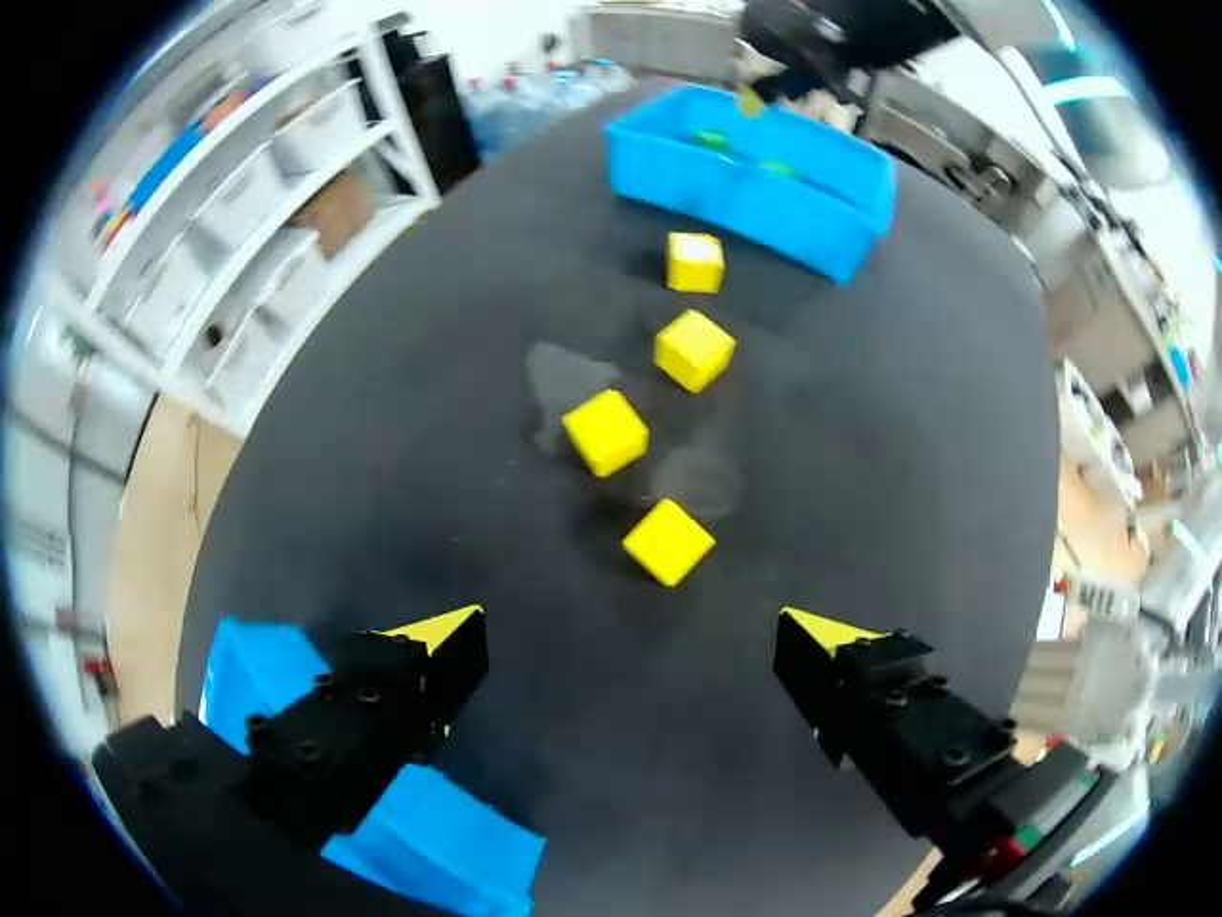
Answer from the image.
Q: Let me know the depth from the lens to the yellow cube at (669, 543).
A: 187 mm or so.
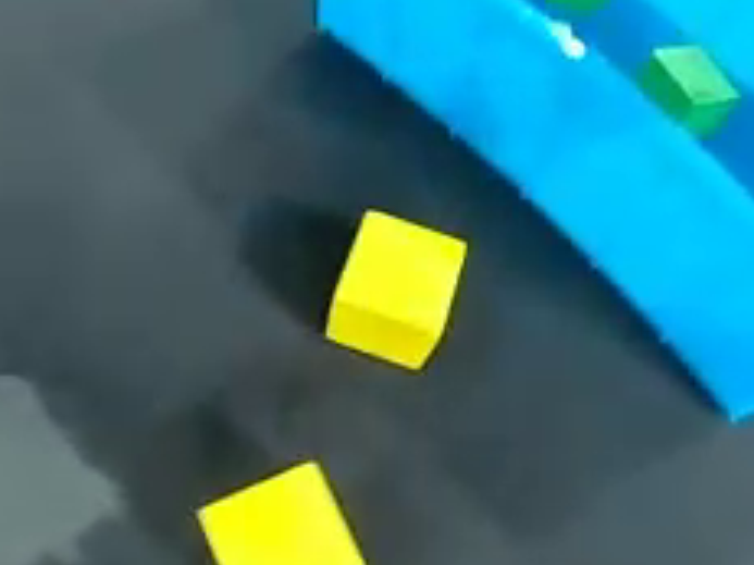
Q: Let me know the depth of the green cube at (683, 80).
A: 212 mm or so.
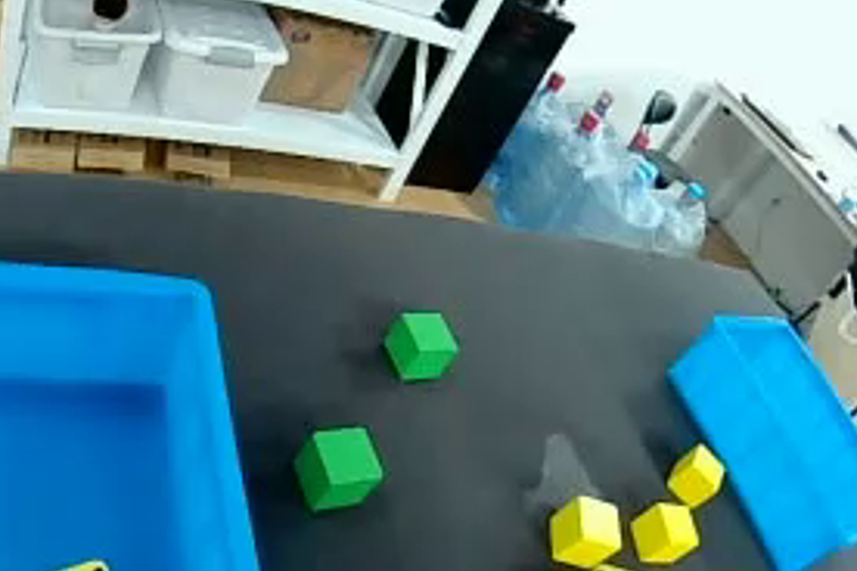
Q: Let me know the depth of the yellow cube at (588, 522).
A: 345 mm or so.
